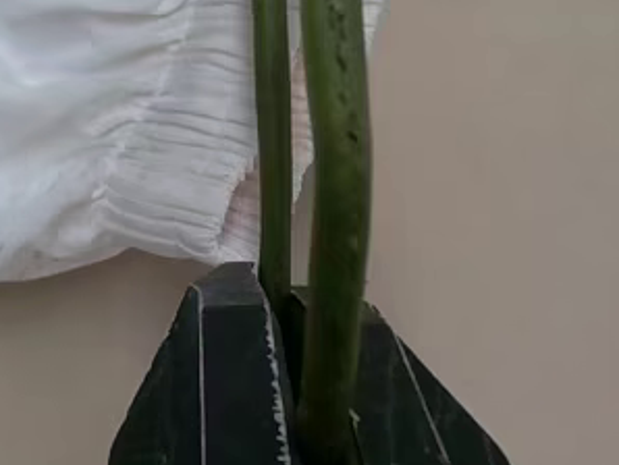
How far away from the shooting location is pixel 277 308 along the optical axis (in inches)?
3.27

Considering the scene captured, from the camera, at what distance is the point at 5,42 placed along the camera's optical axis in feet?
0.430

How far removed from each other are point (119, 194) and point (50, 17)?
0.114 feet

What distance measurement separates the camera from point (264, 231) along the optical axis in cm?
9.1

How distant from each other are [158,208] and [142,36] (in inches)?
1.15

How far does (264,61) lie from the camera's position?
9.6cm

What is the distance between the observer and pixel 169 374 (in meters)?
0.069

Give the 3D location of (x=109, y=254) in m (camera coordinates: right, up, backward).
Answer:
(-0.031, -0.003, -0.124)

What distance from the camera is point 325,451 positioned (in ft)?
0.215

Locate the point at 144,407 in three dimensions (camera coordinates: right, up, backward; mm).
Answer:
(-13, -14, -67)

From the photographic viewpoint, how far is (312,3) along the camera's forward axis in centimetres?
6.2

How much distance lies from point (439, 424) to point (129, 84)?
0.079 m

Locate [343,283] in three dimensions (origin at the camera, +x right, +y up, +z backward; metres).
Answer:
(0.003, -0.004, -0.065)

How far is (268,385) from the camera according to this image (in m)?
0.067

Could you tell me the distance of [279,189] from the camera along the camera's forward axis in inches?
3.57
